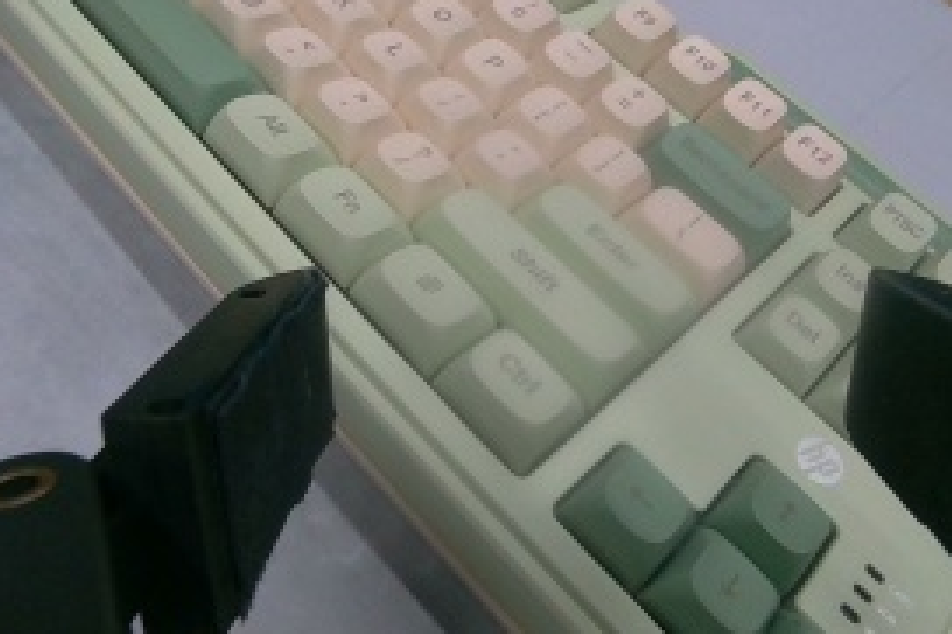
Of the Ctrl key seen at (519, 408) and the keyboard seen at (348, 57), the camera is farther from the keyboard.
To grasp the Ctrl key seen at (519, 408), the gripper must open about 2 centimeters.
